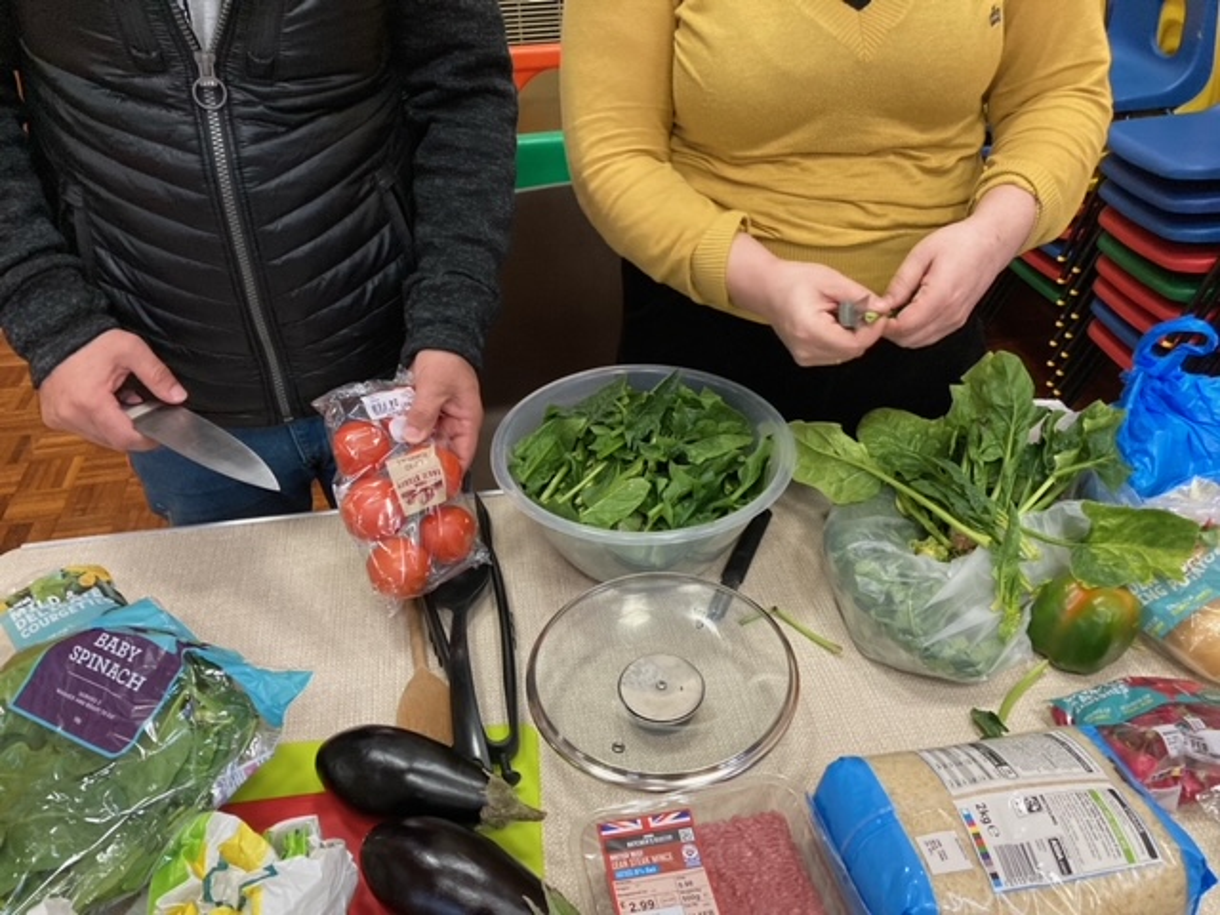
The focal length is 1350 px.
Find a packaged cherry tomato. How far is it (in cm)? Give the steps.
Location: (399, 490)
Edge pixels: (351, 384), (437, 584)
Span in pixels = sqrt((437 - 351)^2 + (584 - 384)^2) = 218 px
Real span: about 20.7 cm
Depth = focal length * real span / span in pixels = 1350 * 20.7 / 218 = 128.2 cm
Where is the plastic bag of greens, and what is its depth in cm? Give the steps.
Location: (931, 591)
Edge pixels: (832, 578), (1026, 610)
Span in pixels = sqrt((1026 - 832)^2 + (610 - 578)^2) = 197 px
Real span: about 17.6 cm
Depth = focal length * real span / span in pixels = 1350 * 17.6 / 197 = 120.6 cm
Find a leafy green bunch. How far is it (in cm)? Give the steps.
Location: (997, 483)
Edge pixels: (792, 426), (1196, 536)
Span in pixels = sqrt((1196 - 792)^2 + (536 - 426)^2) = 419 px
Real span: about 40.2 cm
Depth = focal length * real span / span in pixels = 1350 * 40.2 / 419 = 129.5 cm
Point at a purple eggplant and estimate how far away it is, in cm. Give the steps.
Location: (414, 778)
Edge pixels: (319, 753), (544, 814)
Span in pixels = sqrt((544 - 319)^2 + (814 - 753)^2) = 233 px
Real span: about 18.8 cm
Depth = focal length * real span / span in pixels = 1350 * 18.8 / 233 = 108.9 cm
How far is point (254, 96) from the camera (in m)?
1.261
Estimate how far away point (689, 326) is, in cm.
149.9
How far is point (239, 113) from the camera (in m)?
1.262
